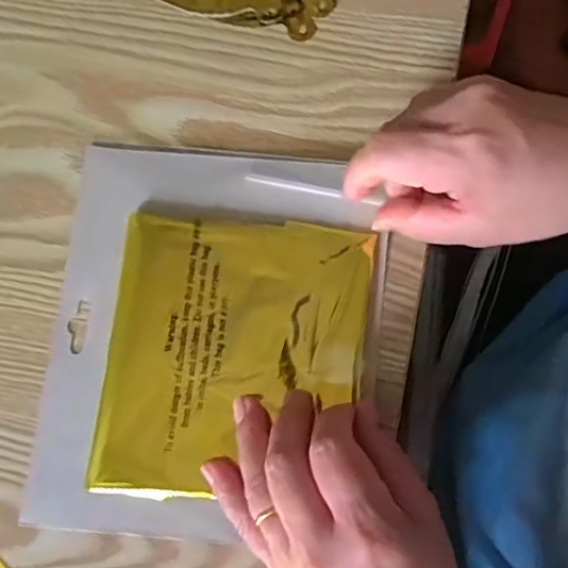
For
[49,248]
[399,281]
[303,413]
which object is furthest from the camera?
[49,248]

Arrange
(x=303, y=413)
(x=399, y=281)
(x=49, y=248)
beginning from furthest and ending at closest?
(x=49, y=248) → (x=399, y=281) → (x=303, y=413)

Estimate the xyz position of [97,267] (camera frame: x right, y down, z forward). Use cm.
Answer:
(-9.3, -0.7, 33.8)

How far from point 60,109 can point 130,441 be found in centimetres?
18.6

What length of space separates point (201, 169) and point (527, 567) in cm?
29.4

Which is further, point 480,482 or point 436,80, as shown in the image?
point 480,482

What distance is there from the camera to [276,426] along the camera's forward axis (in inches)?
10.68

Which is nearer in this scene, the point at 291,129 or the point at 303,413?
the point at 303,413

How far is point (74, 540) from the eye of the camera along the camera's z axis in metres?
0.309

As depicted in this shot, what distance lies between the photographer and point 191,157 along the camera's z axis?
1.116 ft

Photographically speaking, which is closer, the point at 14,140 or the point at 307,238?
the point at 307,238

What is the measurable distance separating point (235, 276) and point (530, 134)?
156 millimetres

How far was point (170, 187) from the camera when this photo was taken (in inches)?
13.31

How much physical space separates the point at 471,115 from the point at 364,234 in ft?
0.310

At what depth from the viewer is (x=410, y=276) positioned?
1.032 ft

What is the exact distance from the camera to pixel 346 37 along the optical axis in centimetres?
35.2

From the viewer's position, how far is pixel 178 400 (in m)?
0.311

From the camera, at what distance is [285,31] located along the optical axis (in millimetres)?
359

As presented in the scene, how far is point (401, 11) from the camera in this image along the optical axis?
1.150ft

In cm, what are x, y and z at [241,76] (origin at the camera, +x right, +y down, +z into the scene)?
(-2.0, -11.5, 35.5)

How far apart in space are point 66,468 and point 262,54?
24.2 cm

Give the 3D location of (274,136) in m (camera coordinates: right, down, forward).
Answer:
(-0.002, -0.079, 0.343)

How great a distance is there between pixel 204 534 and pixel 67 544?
0.066 metres
